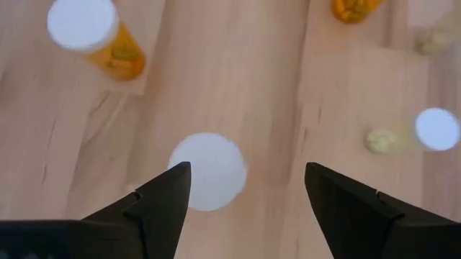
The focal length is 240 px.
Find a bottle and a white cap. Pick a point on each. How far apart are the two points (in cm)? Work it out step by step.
Bottle: at (87, 29), depth ≈ 15.1 cm
White cap: at (436, 123), depth ≈ 14.1 cm
Offset in the image plane ≈ 22.6 cm
Depth offset = 15.1 − 14.1 = 1.0 cm
Straight-line distance = √(offset in the image plane² + depth offset²) = √(22.6² + 1.0²) = 22.6 cm
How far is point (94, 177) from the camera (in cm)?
19.9
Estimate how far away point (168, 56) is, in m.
0.217
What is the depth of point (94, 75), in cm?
21.5
